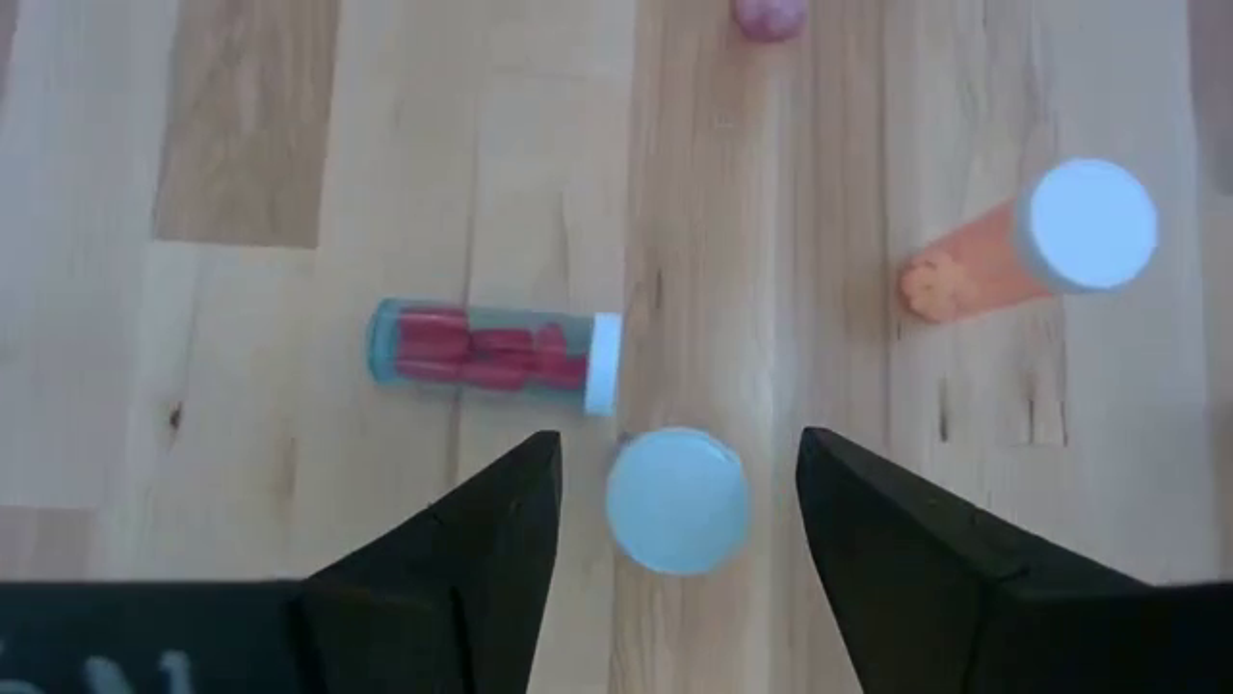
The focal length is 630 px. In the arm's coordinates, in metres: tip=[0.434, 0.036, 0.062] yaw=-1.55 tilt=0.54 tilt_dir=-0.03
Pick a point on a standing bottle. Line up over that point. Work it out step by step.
Standing bottle: pixel (675, 500)
Going straight down, the gripper lands at: (681, 456)
Offset right in the picture ≈ -0.001 m
Offset up in the picture ≈ -0.008 m
Picture right, in the arm's axes = (cos(yaw), sin(yaw)) = (cos(-1.55), sin(-1.55)) = (0.021, -1.000)
Picture up, in the arm's axes = (-sin(yaw), cos(yaw)) = (1.000, 0.021)
Move = offset right · picture right + offset up · picture up = -0.001 · (0.021, -1.000) + (-0.008) · (1.000, 0.021) = (-0.008, 0.001) m
New position = tip + move = (0.434, 0.036) + (-0.008, 0.001) = (0.426, 0.037) m
Length of the move = √((-0.008)² + 0.001²) = 0.008 m
Lined up before moving (within 0.02 m)? 0.008 < 0.02, so yes
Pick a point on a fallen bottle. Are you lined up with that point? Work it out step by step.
Fallen bottle: pixel (496, 351)
Going straight down, the gripper lands at: (681, 456)
Offset right in the picture ≈ -0.042 m
Offset up in the picture ≈ 0.027 m
Picture right, in the arm's axes = (cos(yaw), sin(yaw)) = (cos(-1.55), sin(-1.55)) = (0.021, -1.000)
Picture up, in the arm's axes = (-sin(yaw), cos(yaw)) = (1.000, 0.021)
Move = offset right · picture right + offset up · picture up = -0.042 · (0.021, -1.000) + 0.027 · (1.000, 0.021) = (0.026, 0.043) m
New position = tip + move = (0.434, 0.036) + (0.026, 0.043) = (0.460, 0.079) m
Length of the move = √(0.026² + 0.043²) = 0.050 m
Lined up (within 0.02 m)? 0.050 ≥ 0.02, so no
